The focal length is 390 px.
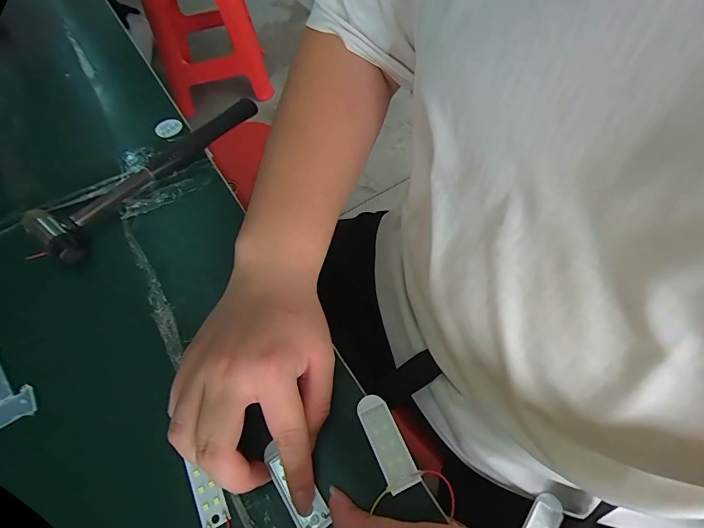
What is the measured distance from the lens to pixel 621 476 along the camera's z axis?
234 millimetres

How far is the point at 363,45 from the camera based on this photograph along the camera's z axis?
31.3 cm

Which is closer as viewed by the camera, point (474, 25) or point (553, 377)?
point (474, 25)

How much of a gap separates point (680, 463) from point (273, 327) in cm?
22.7

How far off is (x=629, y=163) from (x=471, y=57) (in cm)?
8.8

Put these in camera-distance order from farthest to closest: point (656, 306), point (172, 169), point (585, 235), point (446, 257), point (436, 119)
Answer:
point (172, 169) > point (446, 257) > point (436, 119) > point (585, 235) > point (656, 306)

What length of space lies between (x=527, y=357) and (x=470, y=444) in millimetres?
117

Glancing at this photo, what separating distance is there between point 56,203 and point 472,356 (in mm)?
384

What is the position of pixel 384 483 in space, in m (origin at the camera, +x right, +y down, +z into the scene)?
(0.019, 0.133, 0.235)

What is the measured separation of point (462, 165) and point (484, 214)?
0.032 metres

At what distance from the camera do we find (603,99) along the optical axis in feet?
0.500

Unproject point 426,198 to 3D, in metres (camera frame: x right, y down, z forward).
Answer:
(0.055, -0.049, 0.289)

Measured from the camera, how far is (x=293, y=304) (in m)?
0.251

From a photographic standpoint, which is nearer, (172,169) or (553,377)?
(553,377)

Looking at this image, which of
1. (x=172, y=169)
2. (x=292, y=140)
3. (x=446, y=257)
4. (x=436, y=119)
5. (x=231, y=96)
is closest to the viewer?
(x=436, y=119)

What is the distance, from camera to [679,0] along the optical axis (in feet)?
0.399

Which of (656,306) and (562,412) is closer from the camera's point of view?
(656,306)

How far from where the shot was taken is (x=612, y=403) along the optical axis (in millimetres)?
193

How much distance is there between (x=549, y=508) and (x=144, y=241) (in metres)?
0.384

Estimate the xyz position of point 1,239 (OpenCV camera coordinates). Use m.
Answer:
(-0.313, -0.022, 0.347)

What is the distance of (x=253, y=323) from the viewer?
24.0cm

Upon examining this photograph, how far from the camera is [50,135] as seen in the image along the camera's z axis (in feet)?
1.937

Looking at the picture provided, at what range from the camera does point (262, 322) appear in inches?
9.42
